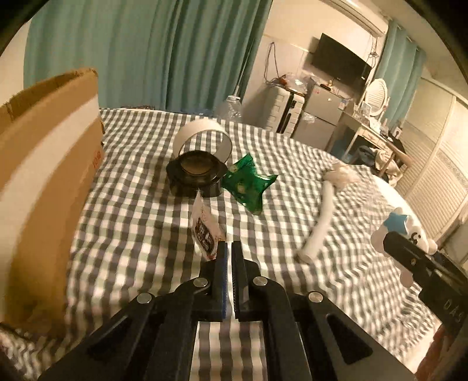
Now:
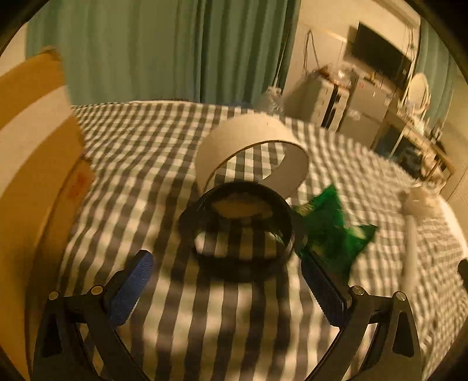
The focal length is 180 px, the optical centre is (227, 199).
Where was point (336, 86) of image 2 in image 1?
[293, 92]
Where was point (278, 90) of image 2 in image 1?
[238, 98]
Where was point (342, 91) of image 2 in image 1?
[298, 97]
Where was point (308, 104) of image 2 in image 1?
[265, 110]
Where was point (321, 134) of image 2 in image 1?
[255, 131]
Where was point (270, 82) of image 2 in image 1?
[231, 91]
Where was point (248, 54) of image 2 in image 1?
[213, 64]
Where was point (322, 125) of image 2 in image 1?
[278, 128]
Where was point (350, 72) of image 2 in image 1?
[308, 79]
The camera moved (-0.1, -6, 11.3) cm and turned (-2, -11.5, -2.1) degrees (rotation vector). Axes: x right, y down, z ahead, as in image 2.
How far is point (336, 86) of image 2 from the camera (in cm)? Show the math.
Same point in image 1: (293, 92)
Lens distortion: too large to triangulate
Estimated depth: about 93.0 cm
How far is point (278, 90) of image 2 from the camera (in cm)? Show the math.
Same point in image 1: (238, 98)
Lens distortion: too large to triangulate
Estimated depth: about 105.7 cm
